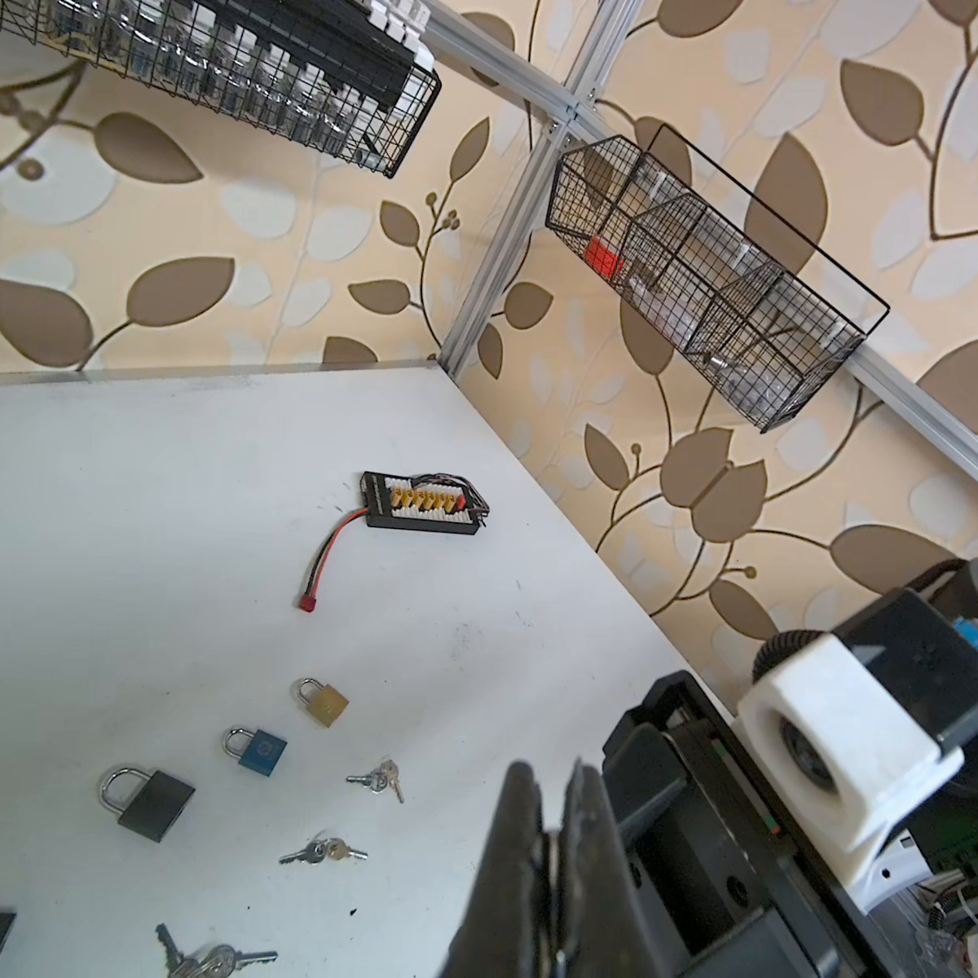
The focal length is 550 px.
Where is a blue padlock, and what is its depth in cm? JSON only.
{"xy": [262, 751], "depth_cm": 40.6}
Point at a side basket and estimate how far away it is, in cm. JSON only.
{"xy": [746, 320], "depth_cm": 61.3}
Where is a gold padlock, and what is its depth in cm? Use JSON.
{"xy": [327, 701], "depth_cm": 45.7}
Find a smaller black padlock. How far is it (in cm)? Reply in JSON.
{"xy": [147, 817], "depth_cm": 35.0}
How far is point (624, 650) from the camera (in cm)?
70.0
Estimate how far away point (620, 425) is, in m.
0.83
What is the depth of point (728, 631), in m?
0.79
